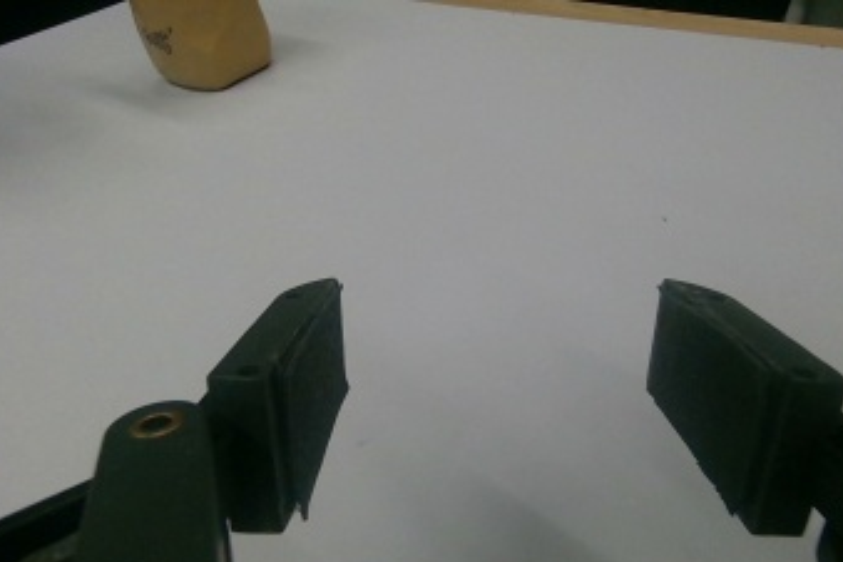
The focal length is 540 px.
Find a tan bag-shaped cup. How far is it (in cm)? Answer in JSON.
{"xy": [205, 36], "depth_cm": 32.5}
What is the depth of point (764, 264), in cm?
18.2
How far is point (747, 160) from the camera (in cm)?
22.8
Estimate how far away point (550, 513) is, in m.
0.130
